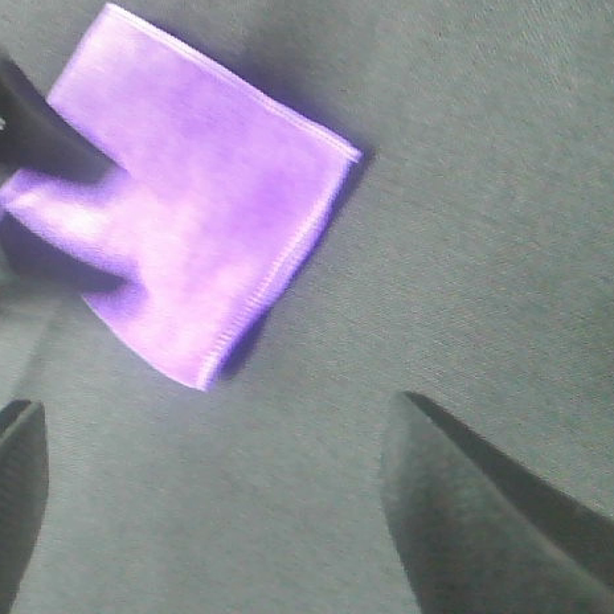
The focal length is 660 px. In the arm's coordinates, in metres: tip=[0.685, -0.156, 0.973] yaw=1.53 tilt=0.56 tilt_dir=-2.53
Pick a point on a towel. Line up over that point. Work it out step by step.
Towel: at (185, 217)
Going straight down, the gripper lands at: (361, 366)
Gap right in the image ≈ -0.094 m
Gap up in the image ≈ 0.080 m
Image right, in the arm's axes = (cos(yaw), sin(yaw)) = (cos(1.53), sin(1.53)) = (0.041, 0.999)
Image up, in the arm's axes = (-sin(yaw), cos(yaw)) = (-0.999, 0.041)
Move = gap right · image right + gap up · image up = -0.094 · (0.041, 0.999) + 0.080 · (-0.999, 0.041) = (-0.084, -0.091) m
Goal = tip + move = (0.685, -0.156) + (-0.084, -0.091) = (0.601, -0.247) m
Distance to move = √((-0.084)² + (-0.091)²) = 0.124 m
Lined up before moving (within 0.02 m)? 0.124 ≥ 0.02, so no
